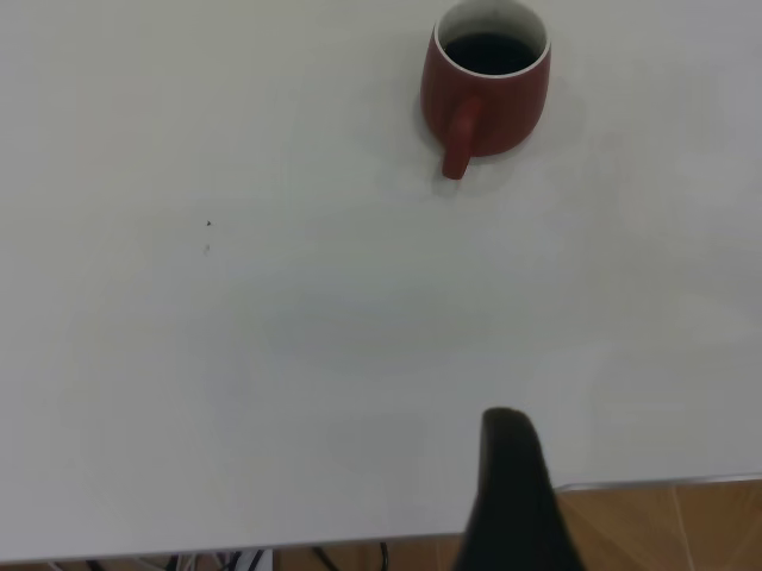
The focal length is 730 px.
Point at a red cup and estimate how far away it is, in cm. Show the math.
Location: (486, 83)
Edge pixels: (420, 89), (547, 89)
Span in the image = 547 - 420 = 127 px
True span: about 9.4 cm
Distance = focal length * true span / span in the image = 730 * 9.4 / 127 = 54.0 cm
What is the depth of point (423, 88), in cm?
56.5
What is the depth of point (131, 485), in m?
0.469
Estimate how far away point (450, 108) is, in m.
0.527
